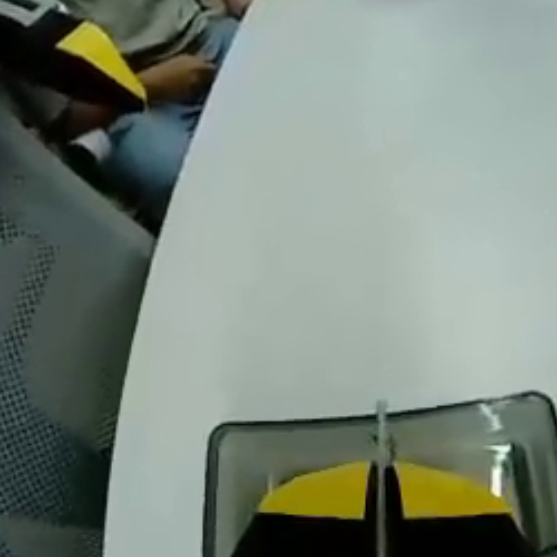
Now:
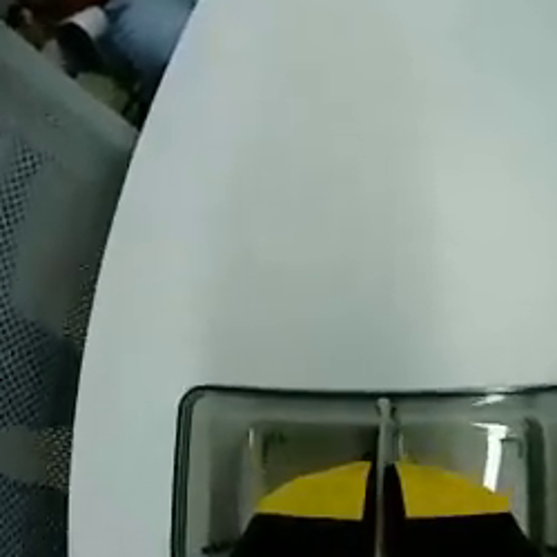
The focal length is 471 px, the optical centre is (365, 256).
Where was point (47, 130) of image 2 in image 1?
[76, 233]
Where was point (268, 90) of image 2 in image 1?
[266, 195]
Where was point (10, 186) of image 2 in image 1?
[45, 279]
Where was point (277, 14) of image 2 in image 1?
[269, 129]
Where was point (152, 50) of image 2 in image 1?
[156, 170]
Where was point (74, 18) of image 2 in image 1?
[80, 140]
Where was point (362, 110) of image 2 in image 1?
[346, 205]
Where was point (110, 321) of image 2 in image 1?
[138, 395]
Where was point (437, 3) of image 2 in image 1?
[406, 105]
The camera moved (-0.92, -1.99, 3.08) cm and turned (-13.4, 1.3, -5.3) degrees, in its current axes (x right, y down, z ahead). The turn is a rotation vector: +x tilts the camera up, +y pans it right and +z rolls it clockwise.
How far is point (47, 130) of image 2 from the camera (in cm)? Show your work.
Same point in image 1: (76, 233)
Lens distortion: too large to triangulate
Depth by eye ~ 19.3 cm
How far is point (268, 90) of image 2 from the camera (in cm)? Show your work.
Same point in image 1: (266, 195)
Lens distortion: too large to triangulate
Depth by eye ~ 23.7 cm
